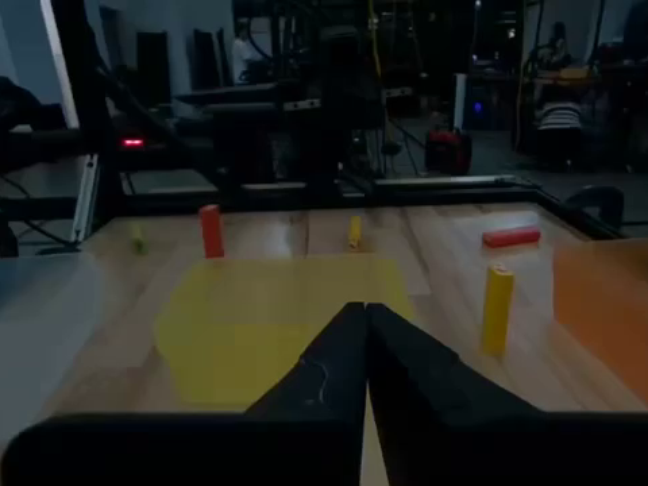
In this picture, how far from the camera is the spot at pixel [479, 191] (centimeters)? Tell me briefly. -> 75.9 centimeters.
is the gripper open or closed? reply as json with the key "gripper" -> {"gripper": "closed"}
Does the camera see the spot at pixel [537, 300] from a shorter distance than the short yellow block seen at [498, 309]? -> Nope.
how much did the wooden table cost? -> can't tell from the photo
So how far away from us is the spot at pixel [253, 284] in this picture (centimeters)? Answer in a sentence. -> The depth is 39.3 centimeters.
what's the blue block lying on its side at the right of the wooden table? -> the block lying on its side there is red, not blue.
How far back from the lens is the spot at pixel [575, 38] (centimeters)? Tell me briefly. -> About 420.2 centimeters.
